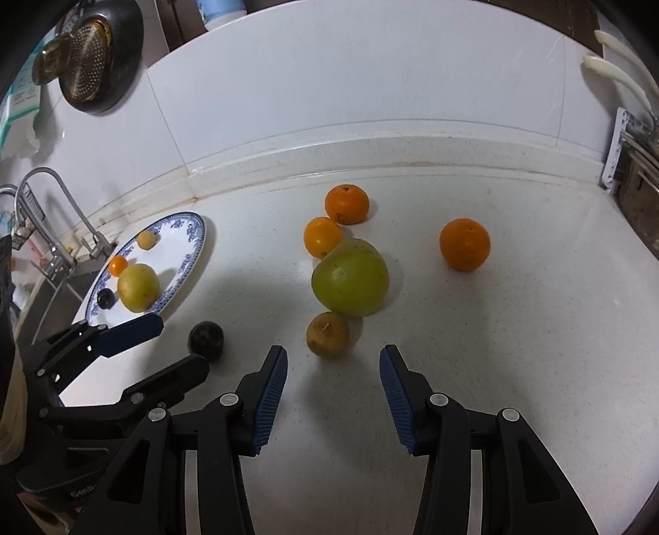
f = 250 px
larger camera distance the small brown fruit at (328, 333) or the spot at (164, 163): spot at (164, 163)
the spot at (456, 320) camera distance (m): 0.156
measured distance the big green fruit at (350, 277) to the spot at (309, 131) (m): 0.245
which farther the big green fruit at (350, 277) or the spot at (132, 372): spot at (132, 372)
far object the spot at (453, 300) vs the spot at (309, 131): spot at (309, 131)
